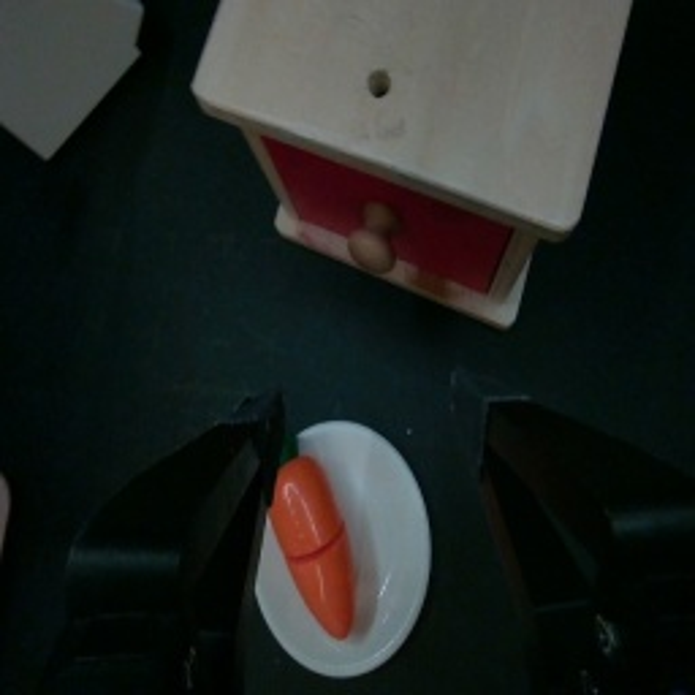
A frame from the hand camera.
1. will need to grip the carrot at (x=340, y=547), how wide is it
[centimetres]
3.1 cm.
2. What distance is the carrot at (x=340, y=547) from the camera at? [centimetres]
22.2 cm.
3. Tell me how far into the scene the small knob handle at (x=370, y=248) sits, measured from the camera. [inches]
7.9 in.
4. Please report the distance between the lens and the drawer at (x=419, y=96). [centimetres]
15.6 cm.
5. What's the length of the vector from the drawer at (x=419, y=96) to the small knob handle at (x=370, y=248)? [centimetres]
5.8 cm.
